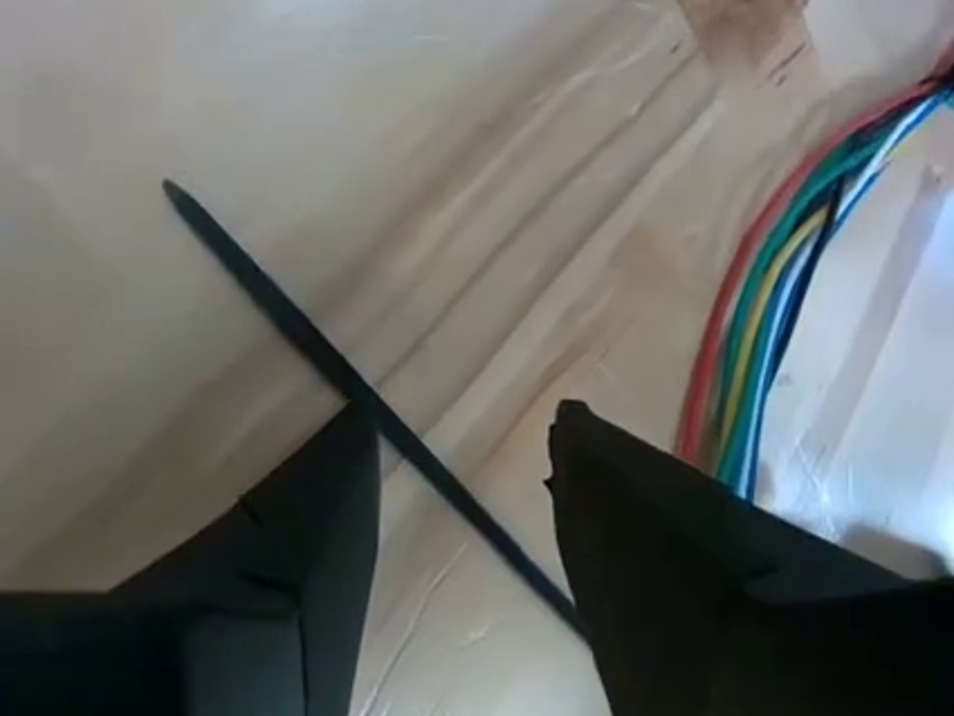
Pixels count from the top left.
**Question:** Please report the distance between the lens and the thin dark stiff ziptie.
**Answer:** Approximately 9.2 centimeters.

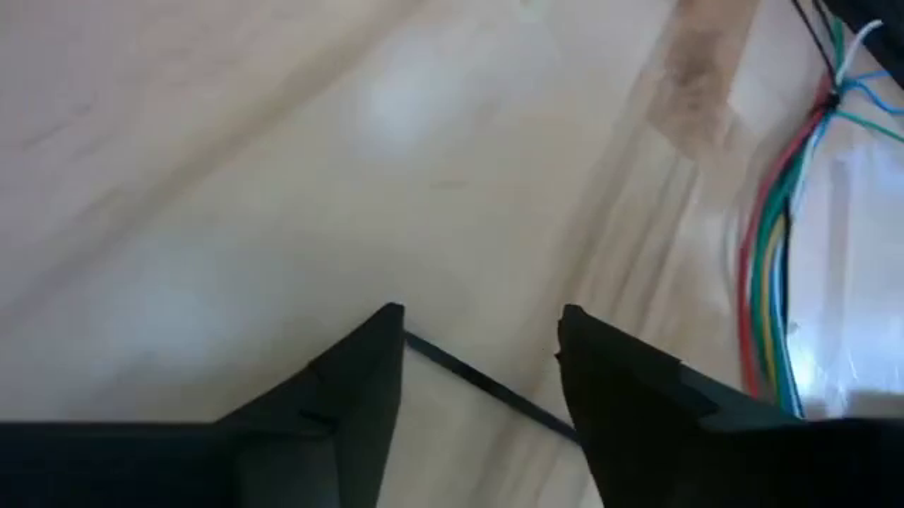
**Question:** Please report the distance between the lens and the thin dark stiff ziptie at pixel (490, 387).
**Answer:** Approximately 11.6 centimeters.

